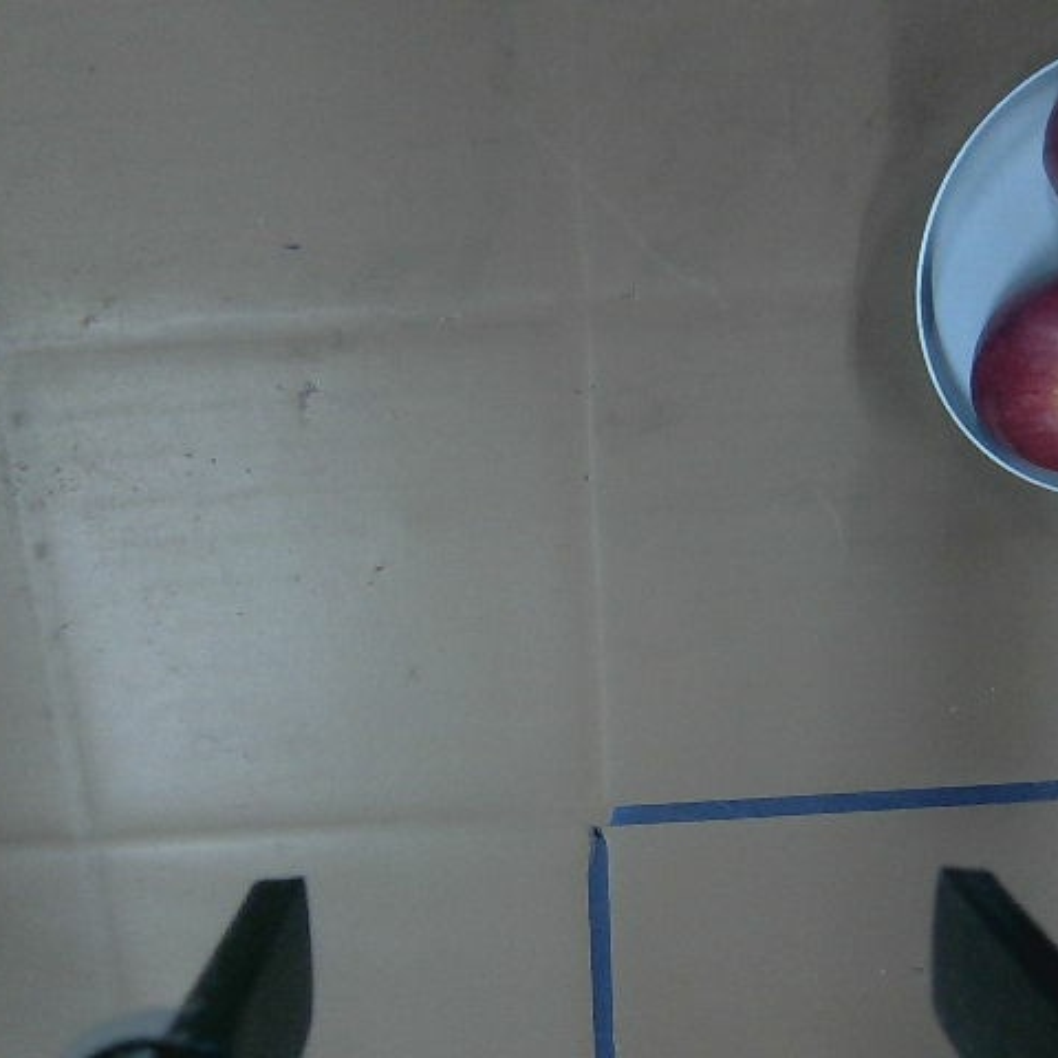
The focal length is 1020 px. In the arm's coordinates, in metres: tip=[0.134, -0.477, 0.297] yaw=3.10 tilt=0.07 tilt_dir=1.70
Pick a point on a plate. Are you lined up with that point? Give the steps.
Plate: at (1003, 232)
Where the gripper would land: (564, 548)
Error right in the image ≈ 0.182 m
Error up in the image ≈ 0.131 m
Image right, in the arm's axes = (cos(yaw), sin(yaw)) = (cos(3.10), sin(3.10)) = (-0.999, 0.042)
Image up, in the arm's axes = (-sin(yaw), cos(yaw)) = (-0.042, -0.999)
Move = error right × image right + error up × image up = 0.182 × (-0.999, 0.042) + 0.131 × (-0.042, -0.999) = (-0.187, -0.123) m
Goal = tip + move = (0.134, -0.477) + (-0.187, -0.123) = (-0.053, -0.600) m
Distance to move = √((-0.187)² + (-0.123)²) = 0.224 m
Lined up (within 0.02 m)? 0.224 ≥ 0.02, so no
